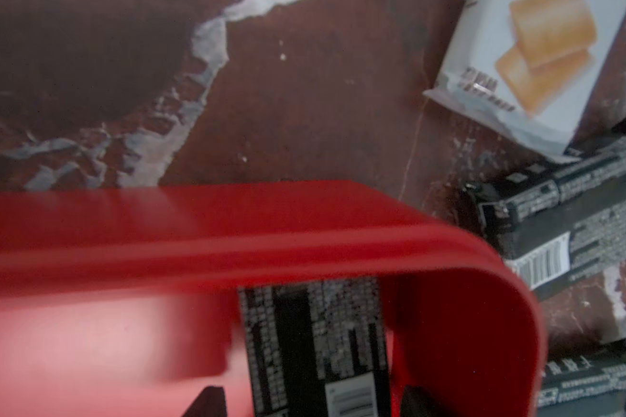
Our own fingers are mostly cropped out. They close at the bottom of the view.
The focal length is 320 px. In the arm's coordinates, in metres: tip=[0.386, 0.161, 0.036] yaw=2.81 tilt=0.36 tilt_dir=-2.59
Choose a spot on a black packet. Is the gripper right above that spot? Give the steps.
Black packet: pixel (310, 333)
Spot straight below the gripper: (313, 402)
Error right in the picture ≈ -0.001 m
Error up in the picture ≈ 0.022 m
Picture right, in the arm's axes = (cos(yaw), sin(yaw)) = (cos(2.81), sin(2.81)) = (-0.946, 0.326)
Picture up, in the arm's axes = (-sin(yaw), cos(yaw)) = (-0.326, -0.946)
Move = error right * picture right + error up * picture up = -0.001 * (-0.946, 0.326) + 0.022 * (-0.326, -0.946) = (-0.006, -0.021) m
Goal = tip + move = (0.386, 0.161) + (-0.006, -0.021) = (0.380, 0.140) m
Distance to move = sqrt((-0.006)^2 + (-0.021)^2) = 0.022 m
Lined up (within 0.02 m)? 0.022 >= 0.02, so no
